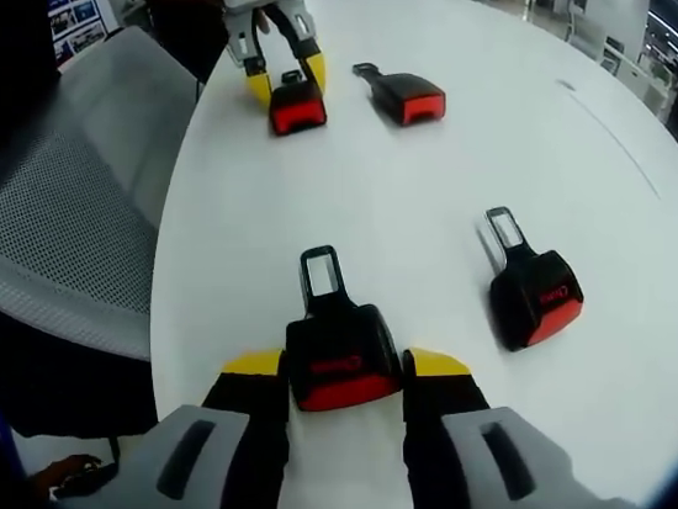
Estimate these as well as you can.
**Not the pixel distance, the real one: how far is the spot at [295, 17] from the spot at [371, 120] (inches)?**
~5.9 inches

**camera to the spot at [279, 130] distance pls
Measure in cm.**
~21.5 centimeters

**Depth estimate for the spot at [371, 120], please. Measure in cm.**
~21.8 centimeters

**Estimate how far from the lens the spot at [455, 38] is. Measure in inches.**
~13.7 inches

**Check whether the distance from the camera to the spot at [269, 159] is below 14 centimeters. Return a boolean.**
false

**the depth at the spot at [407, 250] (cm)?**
~15.3 centimeters

